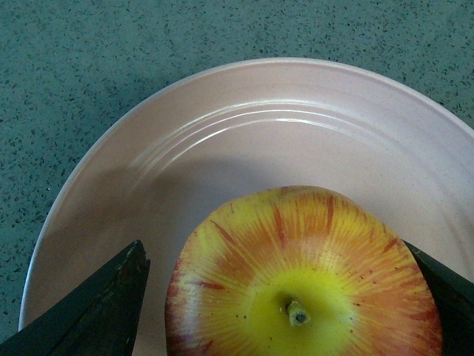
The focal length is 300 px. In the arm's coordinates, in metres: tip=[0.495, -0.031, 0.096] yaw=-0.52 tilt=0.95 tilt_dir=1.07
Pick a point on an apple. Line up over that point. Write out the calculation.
Apple: pixel (290, 271)
Going straight down, the gripper lands at: (262, 244)
Offset right in the image ≈ 0.004 m
Offset up in the image ≈ -0.013 m
Image right, in the arm's axes = (cos(yaw), sin(yaw)) = (cos(-0.52), sin(-0.52)) = (0.868, -0.497)
Image up, in the arm's axes = (-sin(yaw), cos(yaw)) = (0.497, 0.868)
Move = offset right × image right + offset up × image up = 0.004 × (0.868, -0.497) + (-0.013) × (0.497, 0.868) = (-0.003, -0.013) m
New position = tip + move = (0.495, -0.031) + (-0.003, -0.013) = (0.492, -0.044) m
Length of the move = √((-0.003)² + (-0.013)²) = 0.013 m
Lined up before the move (within 0.02 m)? 0.013 < 0.02, so yes
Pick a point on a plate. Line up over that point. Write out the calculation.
Plate: pixel (239, 129)
Going straight down, the gripper lands at: (262, 244)
Offset right in the image ≈ -0.009 m
Offset up in the image ≈ 0.062 m
Image right, in the arm's axes = (cos(yaw), sin(yaw)) = (cos(-0.52), sin(-0.52)) = (0.868, -0.497)
Image up, in the arm's axes = (-sin(yaw), cos(yaw)) = (0.497, 0.868)
Move = offset right × image right + offset up × image up = -0.009 × (0.868, -0.497) + 0.062 × (0.497, 0.868) = (0.023, 0.058) m
New position = tip + move = (0.495, -0.031) + (0.023, 0.058) = (0.518, 0.027) m
Length of the move = √(0.023² + 0.058²) = 0.062 m
Lined up before the move (within 0.02 m)? 0.062 ≥ 0.02, so no
